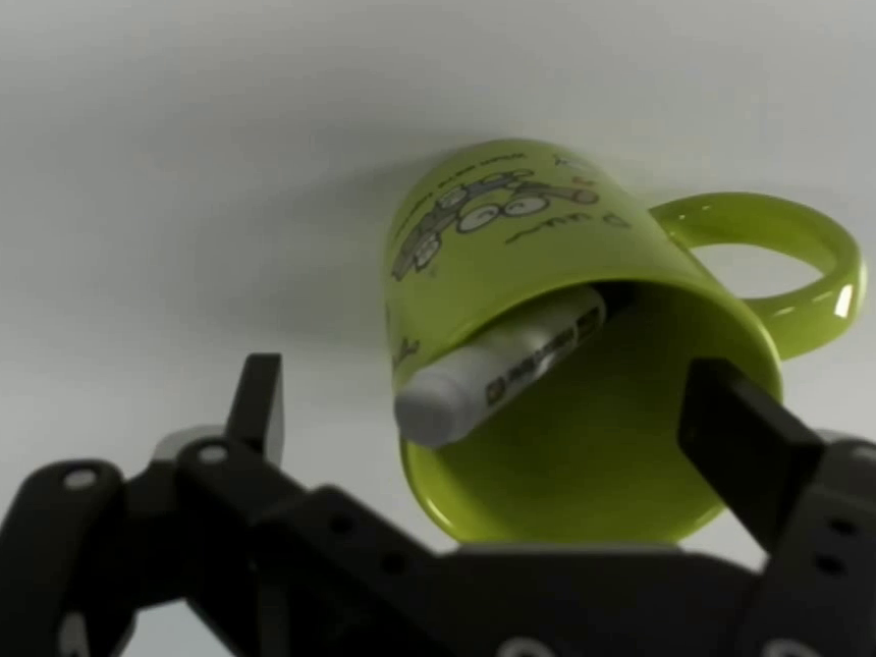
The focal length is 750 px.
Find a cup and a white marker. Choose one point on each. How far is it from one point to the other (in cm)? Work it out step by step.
Cup: at (517, 222), depth ≈ 17.7 cm
White marker: at (462, 388), depth ≈ 14.0 cm
Offset across the image ≈ 3.9 cm
Depth offset = 17.7 − 14.0 = 3.7 cm
Distance = √(offset across the image² + depth offset²) = √(3.9² + 3.7²) = 5.4 cm
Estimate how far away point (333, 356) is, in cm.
27.1
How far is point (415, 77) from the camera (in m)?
0.224
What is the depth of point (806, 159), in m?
0.237
